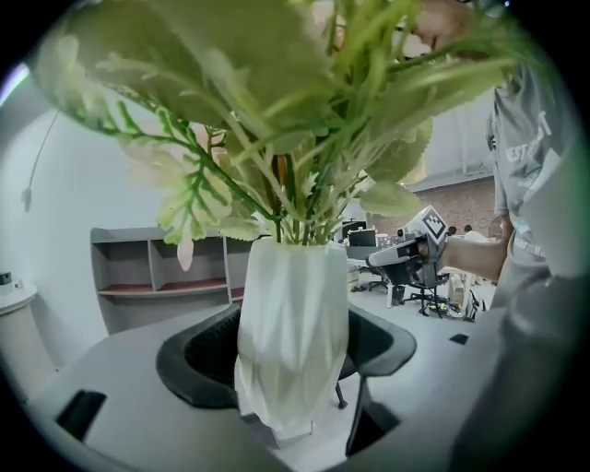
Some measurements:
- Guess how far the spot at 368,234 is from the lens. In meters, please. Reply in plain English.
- The distance between the lens and the spot at 368,234 is 2.12 m.
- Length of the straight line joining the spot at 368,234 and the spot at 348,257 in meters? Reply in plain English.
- From the spot at 368,234 to the spot at 348,257 it is 0.56 m.
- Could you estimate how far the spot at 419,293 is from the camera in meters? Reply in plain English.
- Looking through the camera, the spot at 419,293 is about 1.68 m away.
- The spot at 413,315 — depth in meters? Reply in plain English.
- In this image, the depth of the spot at 413,315 is roughly 1.38 m.
